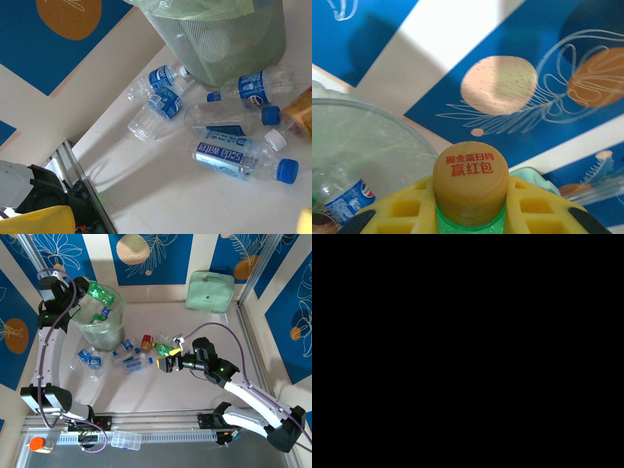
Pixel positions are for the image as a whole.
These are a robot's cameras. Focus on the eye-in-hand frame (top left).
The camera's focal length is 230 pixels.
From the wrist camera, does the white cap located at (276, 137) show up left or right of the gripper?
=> right
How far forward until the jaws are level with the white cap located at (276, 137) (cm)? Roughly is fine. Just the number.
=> 22
